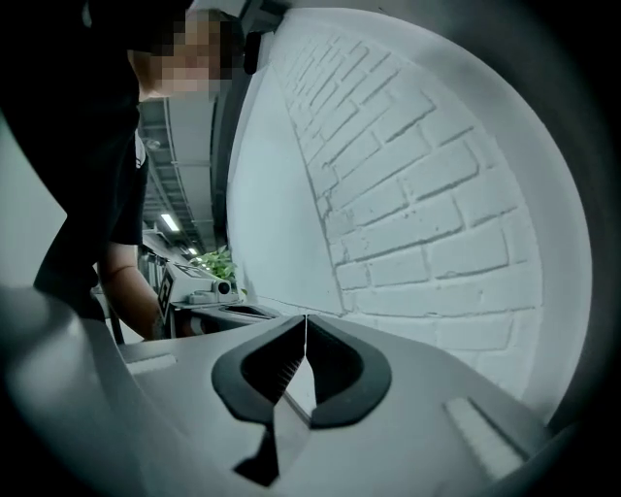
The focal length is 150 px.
The depth of the surface at <379, 276> is 27.5 centimeters.
The surface at <432, 239> sits 19.0 centimeters from the camera.
Of the surface at <424, 188> and the surface at <213, 227>, the lower depth value goes to the surface at <424, 188>.
Straight-line distance, the surface at <379, 276> to the surface at <217, 237>: 461.5 centimeters.
A straight line from the surface at <432, 239> to the surface at <213, 227> would be 425.5 centimeters long.
The Euclidean distance from the surface at <392, 150> to the surface at <424, 188> measures 9.3 centimeters.
The camera is separated from the surface at <392, 150> by 21.7 centimeters.
